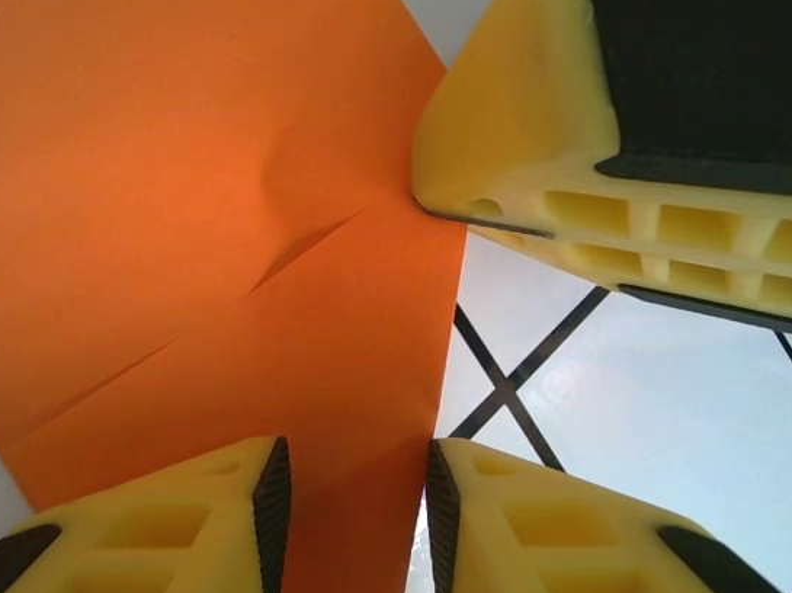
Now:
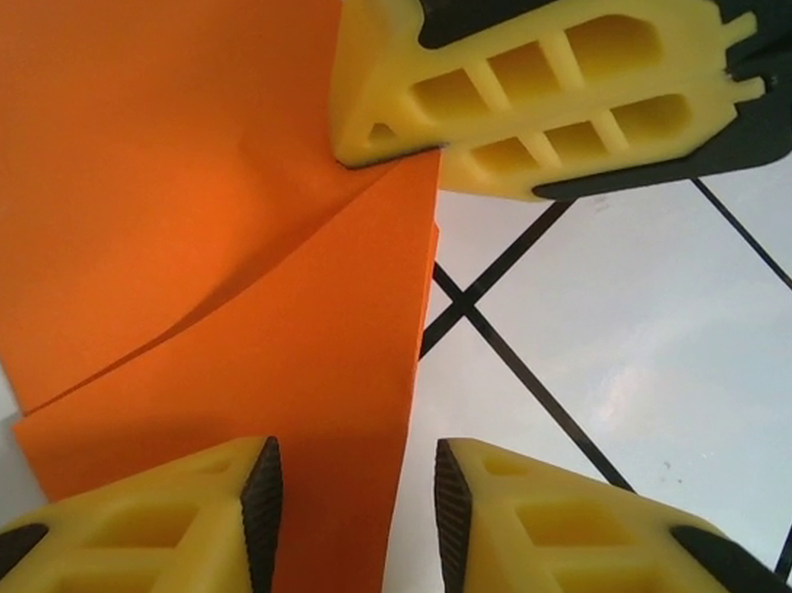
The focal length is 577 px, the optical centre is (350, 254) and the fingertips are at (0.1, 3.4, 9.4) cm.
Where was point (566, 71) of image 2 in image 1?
[748, 243]
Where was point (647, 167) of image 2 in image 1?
[762, 315]
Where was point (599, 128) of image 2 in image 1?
[736, 278]
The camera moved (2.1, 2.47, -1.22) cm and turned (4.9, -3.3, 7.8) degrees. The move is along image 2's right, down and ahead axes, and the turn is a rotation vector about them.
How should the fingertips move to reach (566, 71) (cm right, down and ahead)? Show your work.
Same point in image 1: (748, 243)
Lens distortion: small
With the camera's turn undone = (748, 243) rotated by (-4.9, 3.3, -7.8) degrees = (796, 234)
Disparity in x = 796 - 566 = 230 px
Pixels from centre = 796 - 350 = 446 px
Depth = (focal length * move right - pixels from centre * move ahead) / disparity = (577 * 2.1 - 446 * (-1.22)) / 230 = (1211.7 - (-544.12)) / 230 = 1755.82 / 230 = 7.6 cm
Right of the camera = (x - centre x) * depth / focal length = (566 - 350) * 7.6 / 577 = 2.8 cm
Down from the camera = (y - centre y) * depth / focal length = (71 - 254) * 7.6 / 577 = -2.4 cm
From the fingertips = (right, down, depth) - fingertips = (2.8, -2.4, 7.6) - (0.1, 3.4, 9.4) = (2.7, -5.8, -1.8) cm
Between the fingers? no
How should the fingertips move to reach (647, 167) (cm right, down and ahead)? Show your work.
Same point in image 1: (762, 315)
Lens distortion: small
With the camera's turn undone = (762, 315) rotated by (-4.9, 3.3, -7.8) degrees = (827, 307)
Disparity in x = 827 - 647 = 180 px
Pixels from centre = 827 - 350 = 477 px
Depth = (focal length * move right - pixels from centre * move ahead) / disparity = (577 * 2.1 - 477 * (-1.22)) / 180 = (1211.7 - (-581.94)) / 180 = 1793.64 / 180 = 10.0 cm
Right of the camera = (x - centre x) * depth / focal length = (647 - 350) * 10.0 / 577 = 5.1 cm
Down from the camera = (y - centre y) * depth / focal length = (167 - 254) * 10.0 / 577 = -1.5 cm
From the fingertips = (right, down, depth) - fingertips = (5.1, -1.5, 10.0) - (0.1, 3.4, 9.4) = (5.0, -4.9, 0.6) cm
Between the fingers? no
